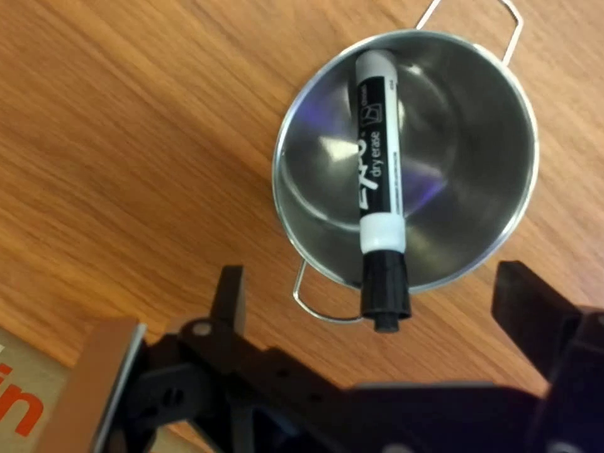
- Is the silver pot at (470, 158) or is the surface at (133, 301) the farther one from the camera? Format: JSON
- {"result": "surface at (133, 301)"}
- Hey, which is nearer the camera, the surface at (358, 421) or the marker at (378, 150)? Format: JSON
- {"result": "surface at (358, 421)"}
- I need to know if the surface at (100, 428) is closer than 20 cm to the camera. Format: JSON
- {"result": true}
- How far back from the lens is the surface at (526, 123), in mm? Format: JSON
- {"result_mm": 168}
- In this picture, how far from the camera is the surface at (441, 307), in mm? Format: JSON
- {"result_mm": 270}
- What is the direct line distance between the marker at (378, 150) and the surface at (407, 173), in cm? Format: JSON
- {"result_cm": 5.5}
